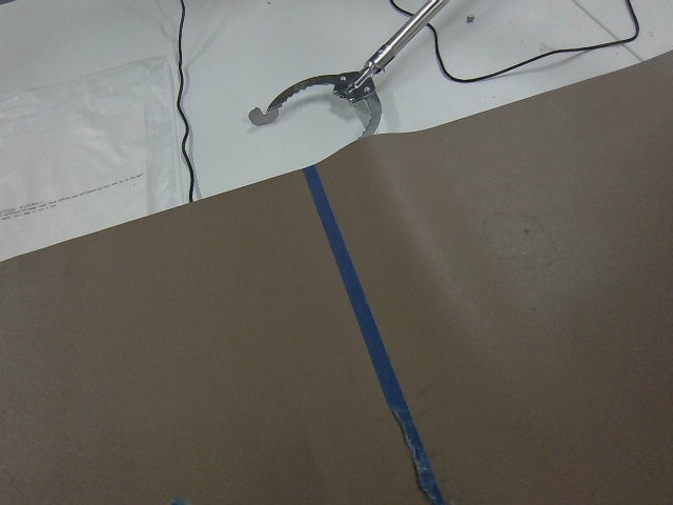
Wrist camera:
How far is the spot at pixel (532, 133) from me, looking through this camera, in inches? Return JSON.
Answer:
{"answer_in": 14.7}
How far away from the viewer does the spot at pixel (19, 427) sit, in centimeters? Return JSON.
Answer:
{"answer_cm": 29.5}
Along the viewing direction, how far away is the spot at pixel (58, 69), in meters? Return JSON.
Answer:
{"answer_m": 0.692}
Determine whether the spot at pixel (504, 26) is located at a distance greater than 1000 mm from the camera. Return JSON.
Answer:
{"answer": false}
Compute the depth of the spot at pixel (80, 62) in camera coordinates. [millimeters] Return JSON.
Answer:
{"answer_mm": 695}
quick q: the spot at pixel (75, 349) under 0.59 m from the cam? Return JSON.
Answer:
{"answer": true}
